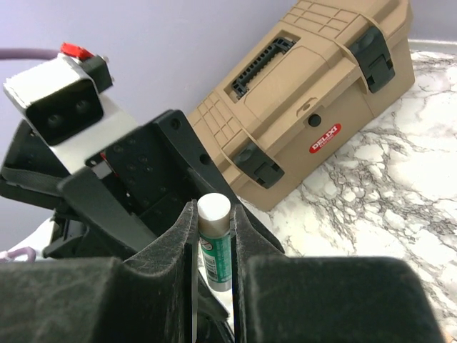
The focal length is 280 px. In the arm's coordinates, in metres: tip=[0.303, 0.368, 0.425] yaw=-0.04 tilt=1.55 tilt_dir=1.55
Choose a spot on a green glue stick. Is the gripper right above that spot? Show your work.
Green glue stick: pixel (213, 205)
Where the gripper would land: (219, 210)
Error right in the image ≈ 0.004 m
Error up in the image ≈ -0.004 m
Image right, in the arm's axes = (cos(yaw), sin(yaw)) = (cos(-0.04), sin(-0.04)) = (0.999, -0.040)
Image up, in the arm's axes = (-sin(yaw), cos(yaw)) = (0.040, 0.999)
Move = error right × image right + error up × image up = 0.004 × (0.999, -0.040) + (-0.004) × (0.040, 0.999) = (0.004, -0.004) m
Target = tip + move = (0.303, 0.368) + (0.004, -0.004) = (0.307, 0.364) m
Distance to move = √(0.004² + (-0.004)²) = 0.006 m
Lined up (within 0.02 m)? 0.006 < 0.02, so yes
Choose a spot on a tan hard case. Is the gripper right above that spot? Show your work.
Tan hard case: pixel (321, 75)
Where the gripper would land: (219, 210)
Error right in the image ≈ 0.047 m
Error up in the image ≈ 0.341 m
Image right, in the arm's axes = (cos(yaw), sin(yaw)) = (cos(-0.04), sin(-0.04)) = (0.999, -0.040)
Image up, in the arm's axes = (-sin(yaw), cos(yaw)) = (0.040, 0.999)
Move = error right × image right + error up × image up = 0.047 × (0.999, -0.040) + 0.341 × (0.040, 0.999) = (0.061, 0.339) m
Target = tip + move = (0.303, 0.368) + (0.061, 0.339) = (0.364, 0.707) m
Distance to move = √(0.061² + 0.339²) = 0.344 m
Lined up (within 0.02 m)? 0.344 ≥ 0.02, so no
